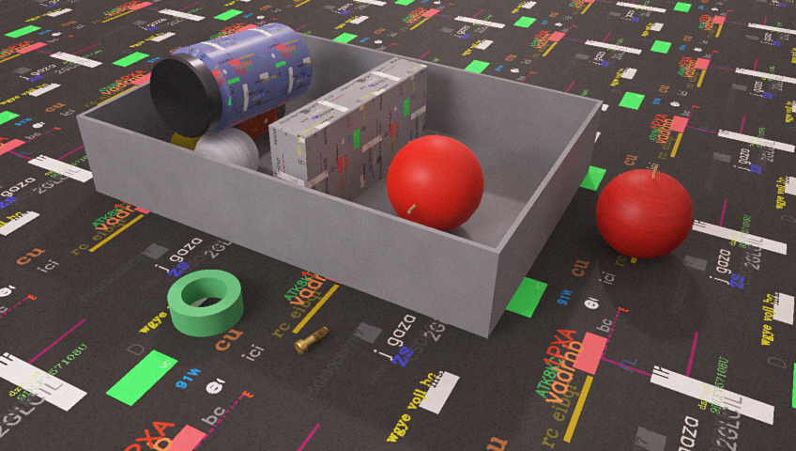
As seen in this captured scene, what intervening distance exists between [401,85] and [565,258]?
8.26 inches

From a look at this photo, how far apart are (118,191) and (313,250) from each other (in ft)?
0.677

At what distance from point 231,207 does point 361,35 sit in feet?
1.609

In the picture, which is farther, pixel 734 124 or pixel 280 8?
pixel 280 8

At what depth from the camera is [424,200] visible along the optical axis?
1.757ft

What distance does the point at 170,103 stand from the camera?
1.855 ft

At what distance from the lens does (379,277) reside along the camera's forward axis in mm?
506

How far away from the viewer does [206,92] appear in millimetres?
541

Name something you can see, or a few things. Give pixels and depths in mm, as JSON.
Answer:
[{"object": "jar", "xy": [230, 79], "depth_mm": 557}, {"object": "box", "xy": [352, 131], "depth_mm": 578}]

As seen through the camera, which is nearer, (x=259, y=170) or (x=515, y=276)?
(x=515, y=276)

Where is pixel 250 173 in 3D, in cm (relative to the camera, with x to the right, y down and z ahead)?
(-11.0, -3.9, 51.5)

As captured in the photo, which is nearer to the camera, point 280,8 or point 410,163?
point 410,163

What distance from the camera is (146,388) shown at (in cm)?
44.2

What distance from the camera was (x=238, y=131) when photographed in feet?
1.995

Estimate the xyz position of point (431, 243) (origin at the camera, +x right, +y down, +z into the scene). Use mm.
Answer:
(22, 12, 465)

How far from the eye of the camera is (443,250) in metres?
0.462

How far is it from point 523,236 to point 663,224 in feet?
0.375

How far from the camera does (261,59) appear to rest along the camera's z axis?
1.934ft
